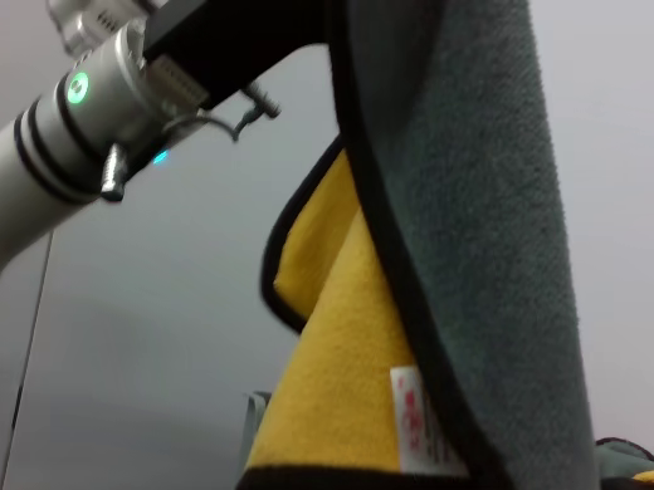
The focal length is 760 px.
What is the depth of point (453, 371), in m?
0.19
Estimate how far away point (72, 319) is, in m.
0.70
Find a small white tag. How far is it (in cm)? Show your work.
Position in the image: (425, 451)
Opposite edges: (391, 382), (436, 474)
Size in the image = √((436 − 391)² + (474 − 382)²) = 102 px
Physical size ≈ 2.6 cm
Distance from the camera = focal length × physical size ÷ size in the image = 760 × 2.6 ÷ 102 = 19.4 cm
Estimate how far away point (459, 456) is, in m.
0.19
